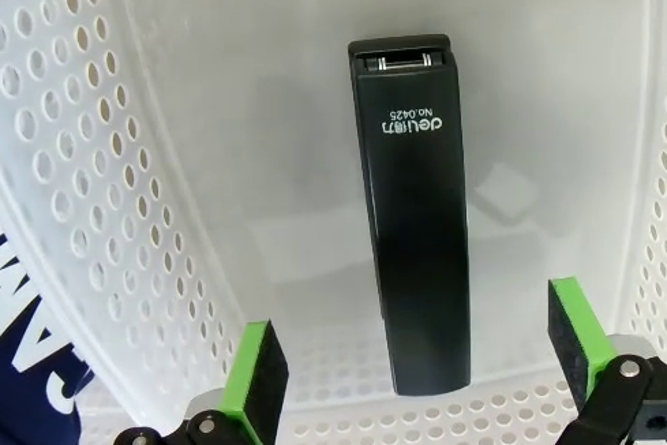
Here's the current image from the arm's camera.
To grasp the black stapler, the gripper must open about 1.1 inches.
